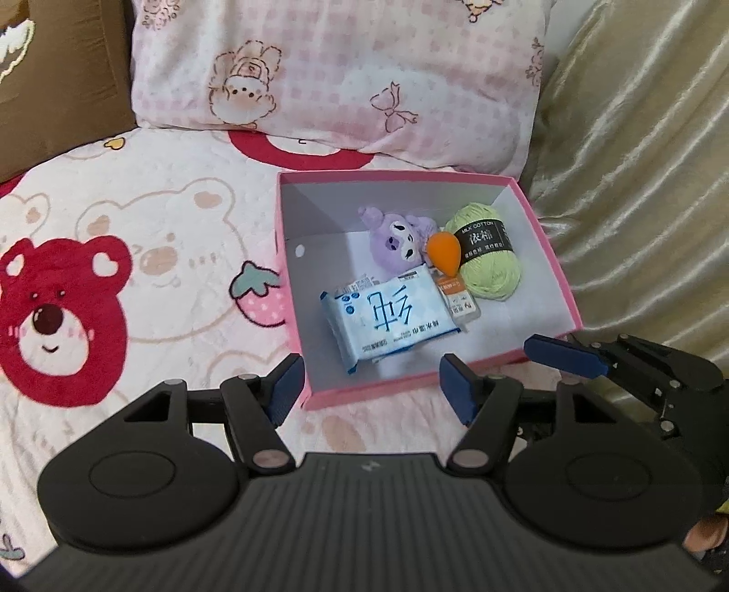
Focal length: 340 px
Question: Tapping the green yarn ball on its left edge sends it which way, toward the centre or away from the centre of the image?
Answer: Away from the centre

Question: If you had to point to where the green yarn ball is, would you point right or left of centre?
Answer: Right

